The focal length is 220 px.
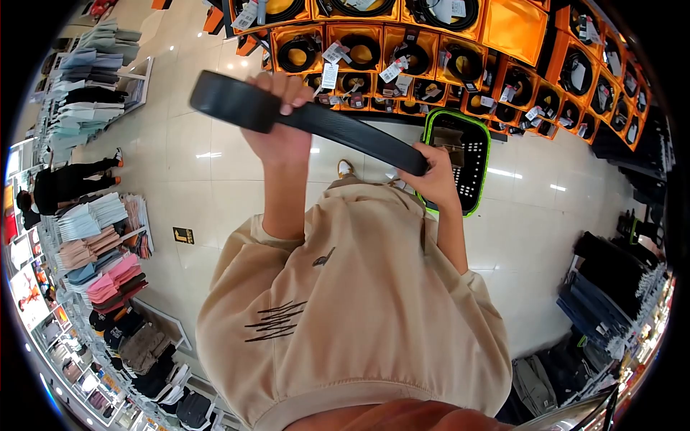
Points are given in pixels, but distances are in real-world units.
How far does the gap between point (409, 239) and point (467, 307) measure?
16.4 centimetres

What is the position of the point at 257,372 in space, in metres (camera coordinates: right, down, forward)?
(-0.080, 0.144, 0.163)

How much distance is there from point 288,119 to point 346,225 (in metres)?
0.190

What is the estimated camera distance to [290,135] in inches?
9.43

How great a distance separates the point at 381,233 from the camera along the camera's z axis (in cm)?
39.3

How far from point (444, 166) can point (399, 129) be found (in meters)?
1.148

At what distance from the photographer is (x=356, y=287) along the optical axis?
0.252 meters

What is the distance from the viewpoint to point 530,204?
1305 millimetres

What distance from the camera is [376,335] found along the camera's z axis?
0.677 ft

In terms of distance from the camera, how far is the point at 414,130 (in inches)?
50.53

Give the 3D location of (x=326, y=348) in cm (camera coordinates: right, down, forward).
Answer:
(-1.5, 11.8, 18.1)

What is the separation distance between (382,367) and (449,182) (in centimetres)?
27.6

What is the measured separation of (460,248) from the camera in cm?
37.0

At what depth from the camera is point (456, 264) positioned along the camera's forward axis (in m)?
0.375

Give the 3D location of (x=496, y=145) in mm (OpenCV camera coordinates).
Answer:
(1147, -563, 1290)

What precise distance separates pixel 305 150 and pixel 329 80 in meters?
0.401

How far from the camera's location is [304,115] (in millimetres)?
232

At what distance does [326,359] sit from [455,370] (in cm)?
14.9
